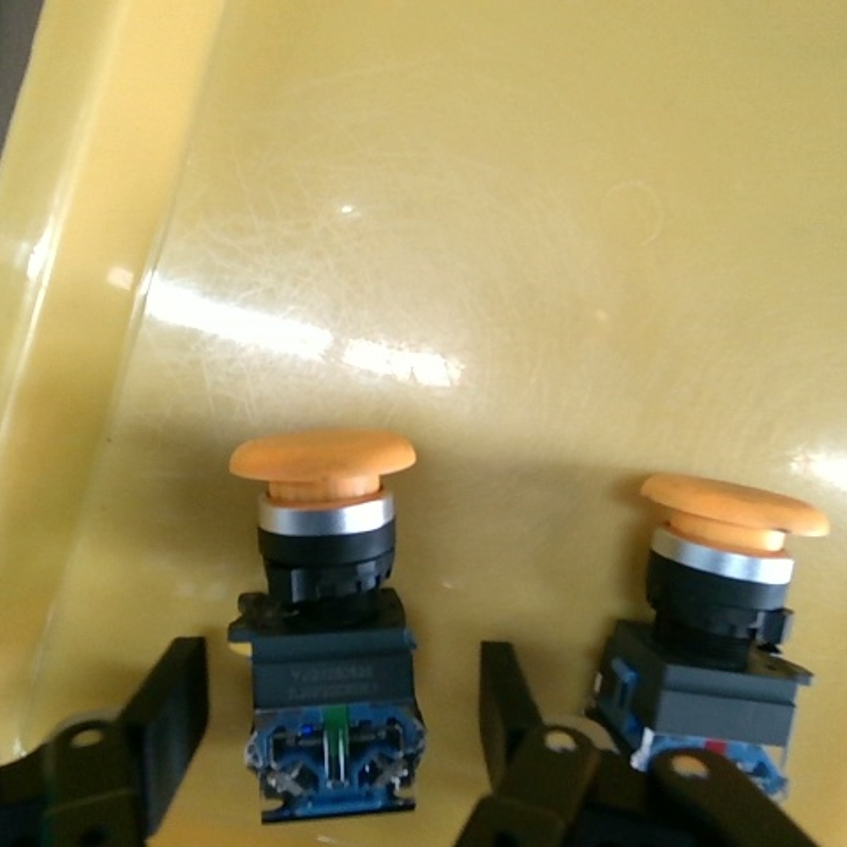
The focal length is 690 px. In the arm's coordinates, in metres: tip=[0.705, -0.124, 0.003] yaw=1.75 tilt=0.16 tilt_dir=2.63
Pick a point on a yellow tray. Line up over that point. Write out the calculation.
Yellow tray: pixel (530, 265)
Going straight down, the gripper lands at: (347, 674)
Offset right in the picture: about 0.045 m
Offset up in the picture: about 0.099 m
Picture right, in the arm's axes = (cos(yaw), sin(yaw)) = (cos(1.75), sin(1.75)) = (-0.178, 0.984)
Picture up, in the arm's axes = (-sin(yaw), cos(yaw)) = (-0.984, -0.178)
Move = offset right * picture right + offset up * picture up = 0.045 * (-0.178, 0.984) + 0.099 * (-0.984, -0.178) = (-0.105, 0.027) m
Target = tip + move = (0.705, -0.124) + (-0.105, 0.027) = (0.600, -0.097) m
Length of the move = sqrt((-0.105)^2 + 0.027^2) = 0.108 m
Lined up before moving (within 0.02 m)? 0.108 >= 0.02, so no
